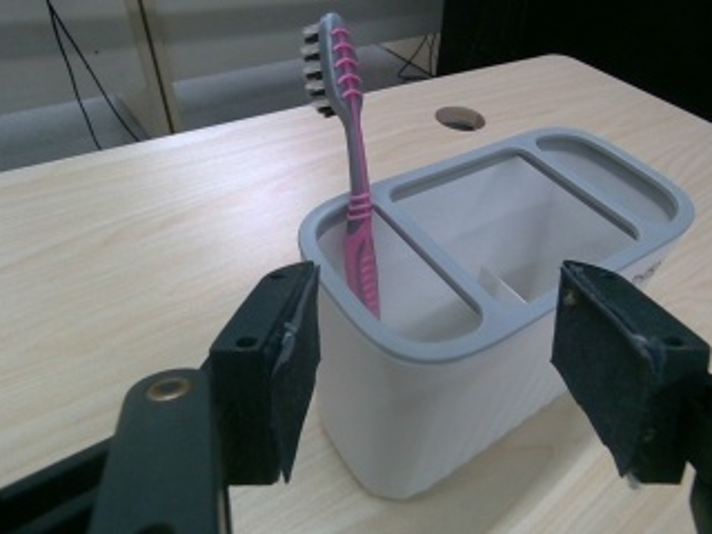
viewer distance to the holder at (499, 334): 0.131m
farther of the spot at pixel (541, 441) and the spot at pixel (470, 38): the spot at pixel (470, 38)
more remote of the spot at pixel (312, 477) and the spot at pixel (372, 330): the spot at pixel (312, 477)
